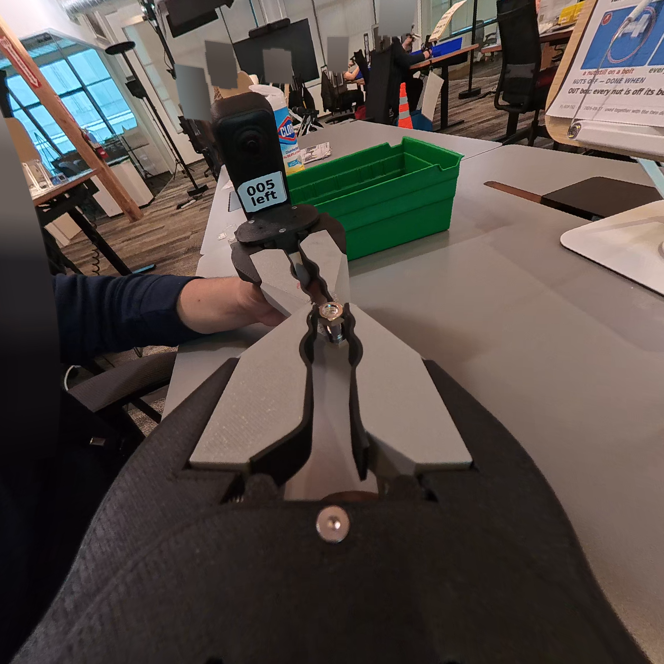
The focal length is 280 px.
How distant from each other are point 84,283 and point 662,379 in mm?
611

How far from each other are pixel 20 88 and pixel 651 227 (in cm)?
697.1

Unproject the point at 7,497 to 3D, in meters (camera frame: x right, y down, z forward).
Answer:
(-0.269, 0.137, 0.231)

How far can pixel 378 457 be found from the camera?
0.069 meters

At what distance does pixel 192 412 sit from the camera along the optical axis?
0.075m

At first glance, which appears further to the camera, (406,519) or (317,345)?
(317,345)

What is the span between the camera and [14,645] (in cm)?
19.8

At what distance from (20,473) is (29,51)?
7.042 m

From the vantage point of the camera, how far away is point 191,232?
335.8cm

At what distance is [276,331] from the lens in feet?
0.359

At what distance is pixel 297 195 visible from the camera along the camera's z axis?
0.538m

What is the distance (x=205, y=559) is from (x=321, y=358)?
0.265 meters

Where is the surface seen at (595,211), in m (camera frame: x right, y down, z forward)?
(0.358, -0.165, 0.379)

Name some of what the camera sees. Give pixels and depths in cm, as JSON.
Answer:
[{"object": "wipes canister", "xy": [289, 140], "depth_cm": 71.7}, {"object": "green bin", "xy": [377, 201], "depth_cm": 37.9}, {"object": "bolt", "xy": [335, 335], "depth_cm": 15.2}, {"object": "nut", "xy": [330, 312], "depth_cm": 14.6}]

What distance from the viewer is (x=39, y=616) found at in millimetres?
213

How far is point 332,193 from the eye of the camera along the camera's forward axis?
548 millimetres

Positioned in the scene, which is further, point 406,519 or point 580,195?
point 580,195

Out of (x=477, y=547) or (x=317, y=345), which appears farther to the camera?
(x=317, y=345)
